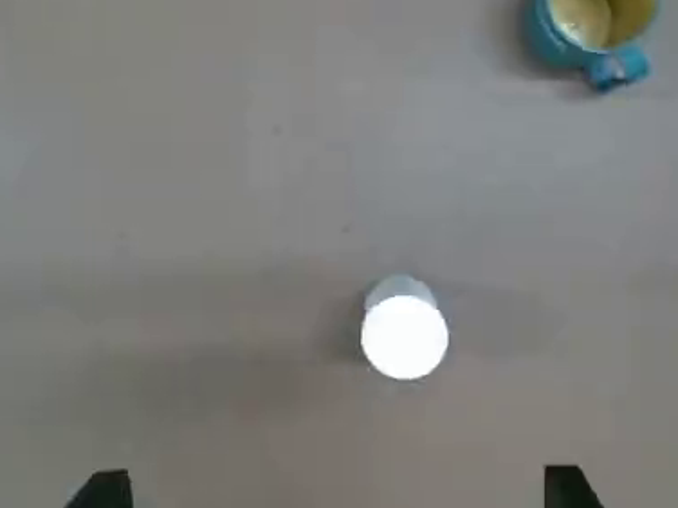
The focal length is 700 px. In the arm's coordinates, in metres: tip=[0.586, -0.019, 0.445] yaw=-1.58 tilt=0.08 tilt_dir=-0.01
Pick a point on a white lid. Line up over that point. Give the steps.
White lid: at (403, 332)
Where the gripper would land: (375, 274)
Offset right in the picture ~ 0.020 m
Offset up in the picture ~ -0.030 m
Picture right, in the arm's axes = (cos(yaw), sin(yaw)) = (cos(-1.58), sin(-1.58)) = (-0.009, -1.000)
Picture up, in the arm's axes = (-sin(yaw), cos(yaw)) = (1.000, -0.009)
Move = offset right * picture right + offset up * picture up = 0.020 * (-0.009, -1.000) + (-0.030) * (1.000, -0.009) = (-0.030, -0.020) m
New position = tip + move = (0.586, -0.019) + (-0.030, -0.020) = (0.556, -0.039) m
Length of the move = sqrt((-0.030)**2 + (-0.020)**2) = 0.036 m
Lined up already (within 0.02 m)? 0.036 >= 0.02, so no
